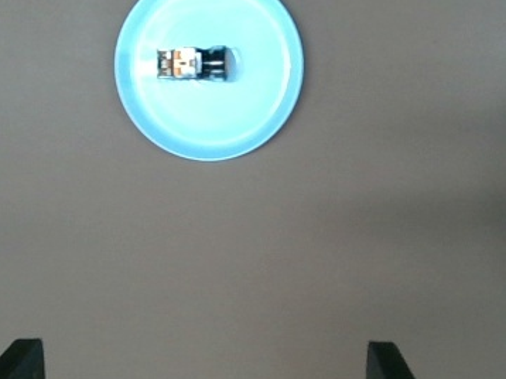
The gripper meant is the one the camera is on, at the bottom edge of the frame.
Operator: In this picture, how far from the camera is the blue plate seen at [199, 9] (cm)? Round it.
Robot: Around 54 centimetres
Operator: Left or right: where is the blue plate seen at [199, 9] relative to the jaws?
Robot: Left
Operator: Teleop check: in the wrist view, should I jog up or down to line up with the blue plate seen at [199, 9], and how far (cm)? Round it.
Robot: 18 centimetres up
